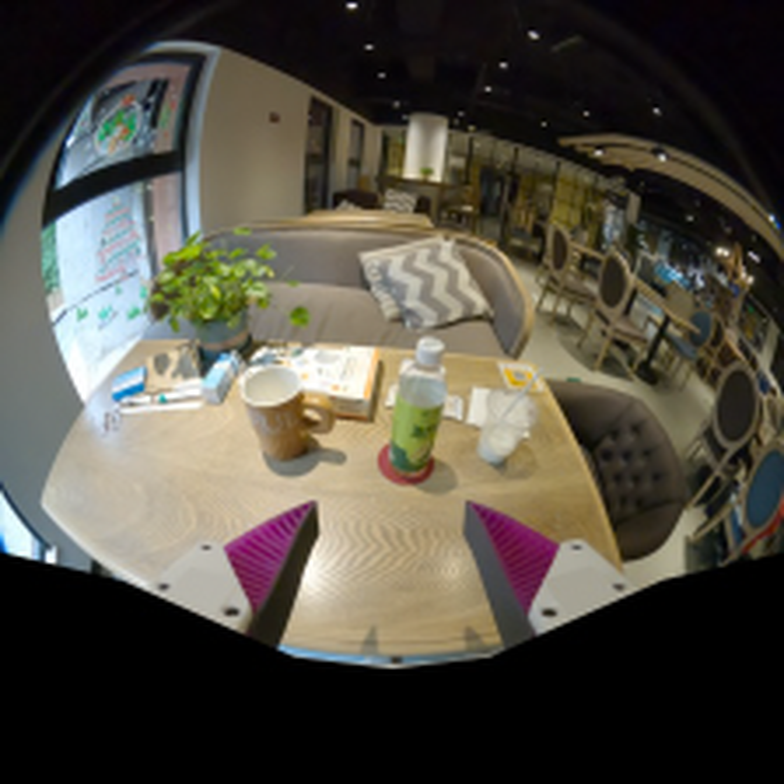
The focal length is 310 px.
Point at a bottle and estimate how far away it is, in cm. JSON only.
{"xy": [421, 400], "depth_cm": 35.8}
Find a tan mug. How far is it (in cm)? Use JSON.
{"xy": [285, 425], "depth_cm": 40.2}
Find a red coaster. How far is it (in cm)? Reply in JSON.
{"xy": [386, 467], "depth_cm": 47.0}
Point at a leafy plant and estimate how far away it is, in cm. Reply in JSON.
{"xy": [201, 285], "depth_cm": 50.3}
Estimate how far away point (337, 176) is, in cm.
379.9
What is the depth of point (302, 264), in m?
1.460
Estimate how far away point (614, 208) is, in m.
4.419
